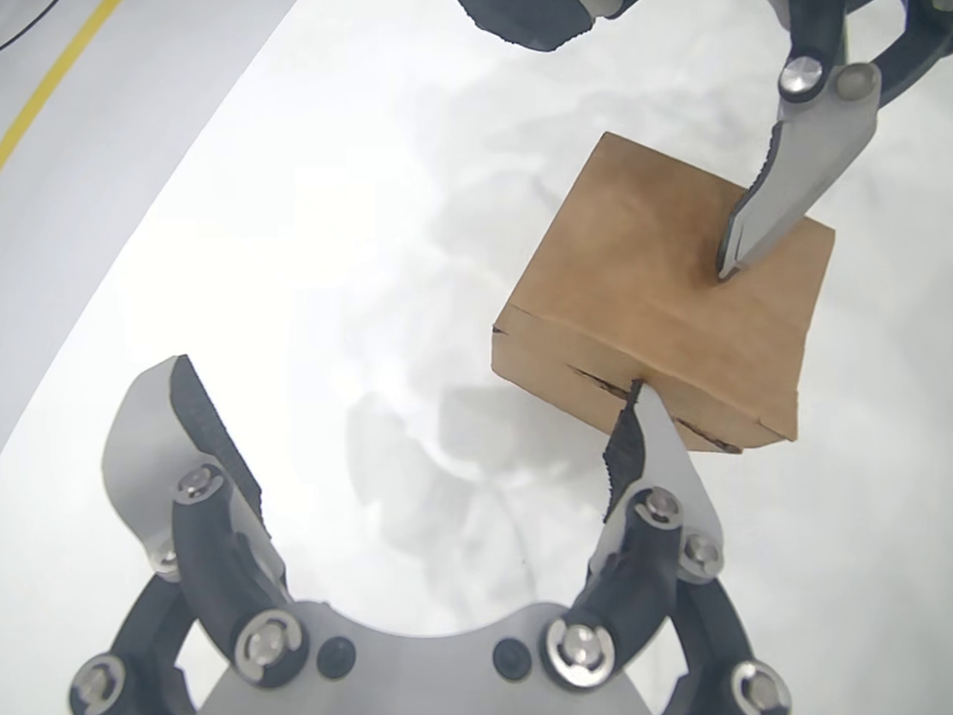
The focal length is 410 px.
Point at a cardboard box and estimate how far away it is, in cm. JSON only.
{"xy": [619, 294], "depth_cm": 11.9}
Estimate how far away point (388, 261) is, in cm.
23.3
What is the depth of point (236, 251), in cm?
24.8
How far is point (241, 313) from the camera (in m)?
0.24
